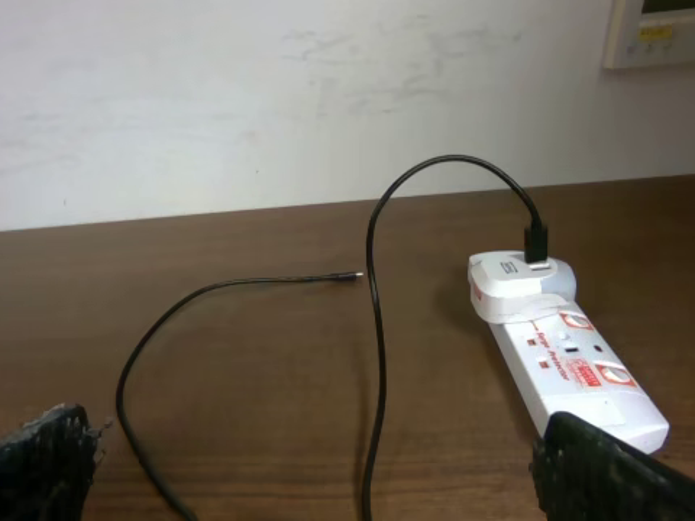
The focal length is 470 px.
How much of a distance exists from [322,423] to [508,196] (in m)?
0.417

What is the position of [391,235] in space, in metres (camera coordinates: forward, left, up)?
(0.539, -0.049, 0.029)

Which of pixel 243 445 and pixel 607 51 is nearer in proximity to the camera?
pixel 243 445

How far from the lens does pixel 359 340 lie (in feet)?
1.257

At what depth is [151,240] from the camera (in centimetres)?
56.3

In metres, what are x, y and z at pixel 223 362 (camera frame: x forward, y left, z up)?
(0.368, 0.099, -0.081)

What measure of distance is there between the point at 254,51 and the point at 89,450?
0.516 meters

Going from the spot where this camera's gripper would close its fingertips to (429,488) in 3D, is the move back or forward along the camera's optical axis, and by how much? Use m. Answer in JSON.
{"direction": "forward", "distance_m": 0.174}

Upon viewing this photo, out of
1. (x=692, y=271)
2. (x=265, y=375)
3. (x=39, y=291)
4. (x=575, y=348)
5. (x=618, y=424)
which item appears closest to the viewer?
(x=618, y=424)

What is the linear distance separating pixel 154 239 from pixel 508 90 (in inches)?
18.19

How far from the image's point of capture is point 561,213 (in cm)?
55.9

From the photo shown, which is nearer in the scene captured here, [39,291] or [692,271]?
[692,271]

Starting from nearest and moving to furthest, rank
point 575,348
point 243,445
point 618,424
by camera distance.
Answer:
1. point 618,424
2. point 243,445
3. point 575,348

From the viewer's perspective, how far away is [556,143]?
0.598m

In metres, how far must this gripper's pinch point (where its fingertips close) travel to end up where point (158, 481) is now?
0.234

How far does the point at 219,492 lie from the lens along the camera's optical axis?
0.271 meters

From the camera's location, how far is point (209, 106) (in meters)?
0.551

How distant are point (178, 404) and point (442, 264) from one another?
279mm

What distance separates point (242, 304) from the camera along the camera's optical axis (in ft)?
1.428

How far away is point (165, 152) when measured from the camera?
0.575 m

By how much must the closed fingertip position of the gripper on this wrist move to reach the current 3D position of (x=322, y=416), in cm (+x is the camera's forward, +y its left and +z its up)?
(22.2, 1.2, -7.1)

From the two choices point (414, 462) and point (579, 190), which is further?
point (579, 190)

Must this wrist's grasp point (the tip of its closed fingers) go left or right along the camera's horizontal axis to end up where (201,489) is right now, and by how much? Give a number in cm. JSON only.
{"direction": "left", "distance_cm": 8.0}

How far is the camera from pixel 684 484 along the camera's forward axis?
6.7 cm

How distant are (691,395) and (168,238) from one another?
523 millimetres

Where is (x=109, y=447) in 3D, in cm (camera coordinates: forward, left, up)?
(30.0, 15.8, -12.4)

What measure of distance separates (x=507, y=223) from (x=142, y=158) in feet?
1.478
